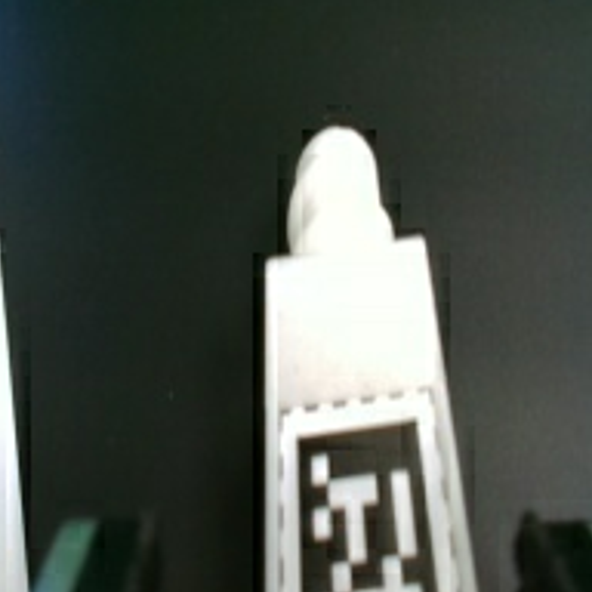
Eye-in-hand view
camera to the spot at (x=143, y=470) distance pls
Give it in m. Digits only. 0.115
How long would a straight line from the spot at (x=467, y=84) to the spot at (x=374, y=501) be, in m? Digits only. 0.102
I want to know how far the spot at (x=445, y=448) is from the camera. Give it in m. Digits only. 0.077
